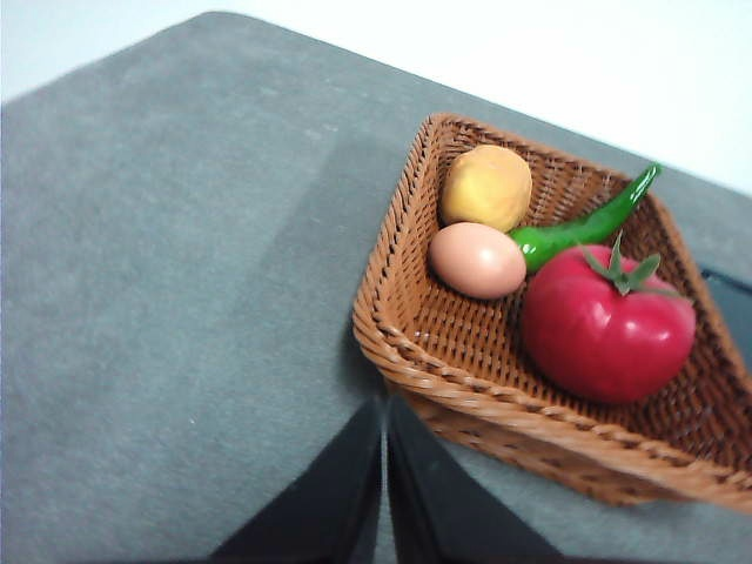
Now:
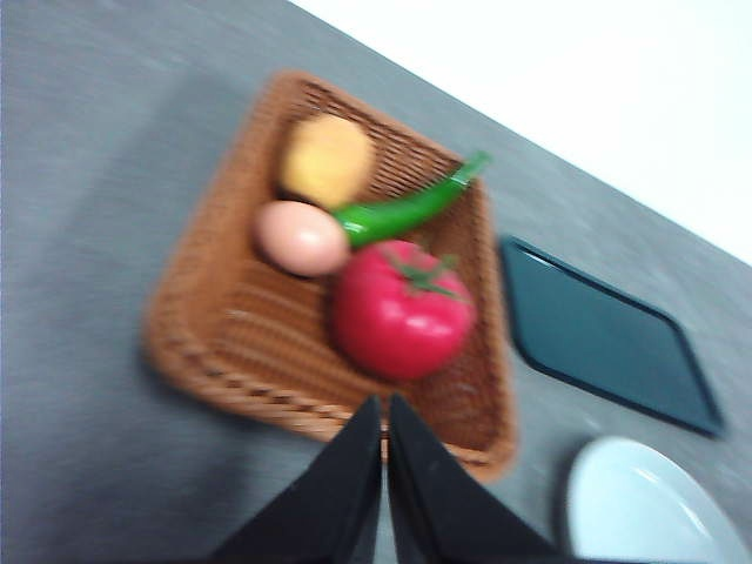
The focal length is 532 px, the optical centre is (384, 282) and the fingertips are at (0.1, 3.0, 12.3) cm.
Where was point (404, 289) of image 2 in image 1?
[609, 291]
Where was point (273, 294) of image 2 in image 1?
[452, 317]
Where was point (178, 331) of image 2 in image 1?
[388, 326]
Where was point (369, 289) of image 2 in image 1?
[567, 293]
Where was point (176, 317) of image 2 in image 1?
[382, 315]
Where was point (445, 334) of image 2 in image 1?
[670, 337]
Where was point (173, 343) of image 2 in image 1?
[388, 335]
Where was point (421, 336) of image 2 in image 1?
[640, 341]
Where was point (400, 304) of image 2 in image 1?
[607, 307]
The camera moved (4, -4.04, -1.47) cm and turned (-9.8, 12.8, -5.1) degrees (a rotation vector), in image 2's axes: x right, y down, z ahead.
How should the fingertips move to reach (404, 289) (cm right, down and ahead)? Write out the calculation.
Same point in image 1: (609, 291)
Lens distortion: small
Without the rotation = (609, 291) rotated by (9.8, -12.8, 5.1) degrees = (483, 215)
Parallax in x = 483 - 404 = 79 px
Pixels from centre = 483 - 384 = 99 px
Depth = (focal length * move right - pixels from centre * move ahead) / parallax = (532 * 4 - 99 * (-1.47)) / 79 = (2128 - (-145.53)) / 79 = 2273.53 / 79 = 28.8 cm
Right of the camera = (x - centre x) * depth / focal length = (404 - 384) * 28.8 / 532 = 1.1 cm
Down from the camera = (y - centre y) * depth / focal length = (289 - 282) * 28.8 / 532 = 0.4 cm
From the fingertips = (right, down, depth) - fingertips = (1.1, 0.4, 28.8) - (0.1, 3.0, 12.3) = (1.0, -2.6, 16.5) cm
Is that point where the fingertips would close? no
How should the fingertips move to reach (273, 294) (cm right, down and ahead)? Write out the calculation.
Same point in image 1: (452, 317)
Lens distortion: small
Without the rotation = (452, 317) rotated by (9.8, -12.8, 5.1) degrees = (333, 226)
Parallax in y = 226 - 294 = -68 px
Pixels from centre = 226 - 282 = -56 px
Depth = (focal length * move down - pixels from centre * move ahead) / parallax = (532 * (-4.04) - (-56) * (-1.47)) / (-68) = (-2149.28 - 82.32) / (-68) = -2231.6 / (-68) = 32.8 cm
Right of the camera = (x - centre x) * depth / focal length = (273 - 384) * 32.8 / 532 = -6.8 cm
Down from the camera = (y - centre y) * depth / focal length = (294 - 282) * 32.8 / 532 = 0.7 cm
From the fingertips = (right, down, depth) - fingertips = (-6.8, 0.7, 32.8) - (0.1, 3.0, 12.3) = (-6.9, -2.3, 20.5) cm
Is that point where the fingertips would close? no
